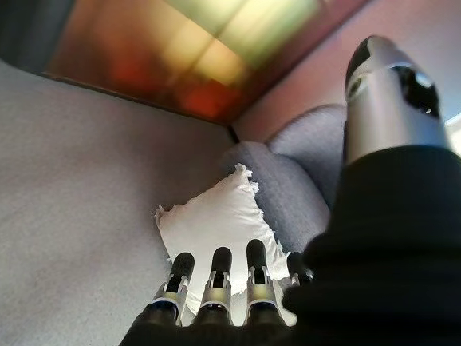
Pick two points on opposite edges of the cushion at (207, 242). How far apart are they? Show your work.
Actual span: about 32.9 cm
Edge pixels: (169, 258), (263, 220)
Span in the image = sqrt((263 - 169)^2 + (258 - 220)^2) = 101 px
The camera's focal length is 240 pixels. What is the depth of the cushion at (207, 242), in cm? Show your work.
Distance from the camera = focal length * actual span / span in the image = 240 * 32.9 / 101 = 78.2 cm
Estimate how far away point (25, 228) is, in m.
0.589
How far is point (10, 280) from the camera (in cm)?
52.5
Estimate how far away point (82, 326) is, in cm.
58.1
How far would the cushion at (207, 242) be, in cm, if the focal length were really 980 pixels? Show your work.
Distance from the camera = focal length * actual span / span in the image = 980 * 32.9 / 101 = 319.2 cm
